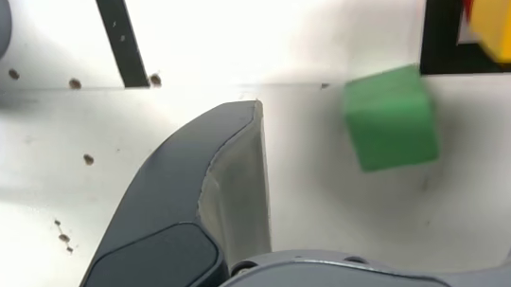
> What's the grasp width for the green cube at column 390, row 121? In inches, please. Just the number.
1.6
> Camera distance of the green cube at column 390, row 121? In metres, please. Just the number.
0.180
